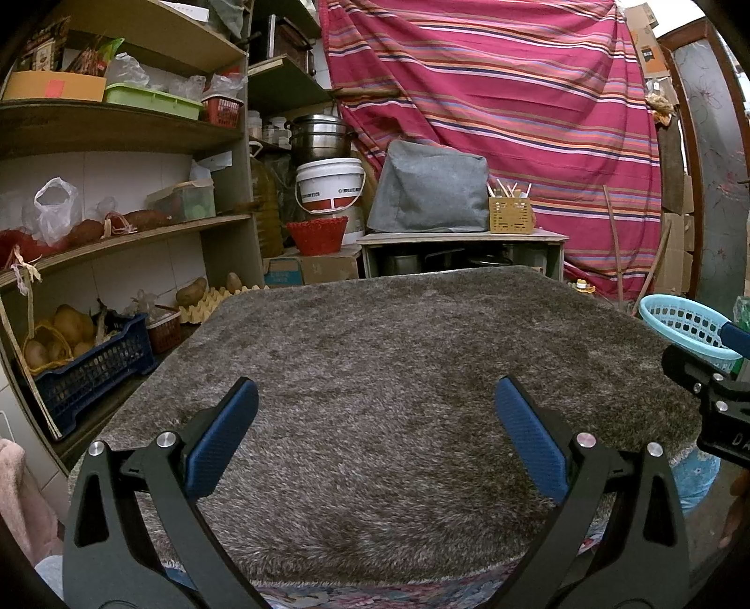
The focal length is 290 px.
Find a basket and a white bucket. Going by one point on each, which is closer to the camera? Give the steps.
Basket: at (321, 235), depth ≈ 97.3 cm
White bucket: at (329, 184), depth ≈ 110.2 cm
Depths: 97.3 < 110.2
Answer: basket
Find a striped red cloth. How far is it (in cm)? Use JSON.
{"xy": [535, 87], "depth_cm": 95.9}
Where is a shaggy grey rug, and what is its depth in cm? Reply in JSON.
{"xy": [376, 466], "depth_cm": 18.1}
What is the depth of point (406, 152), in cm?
101.8
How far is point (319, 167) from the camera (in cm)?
107.7
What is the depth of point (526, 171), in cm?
113.2
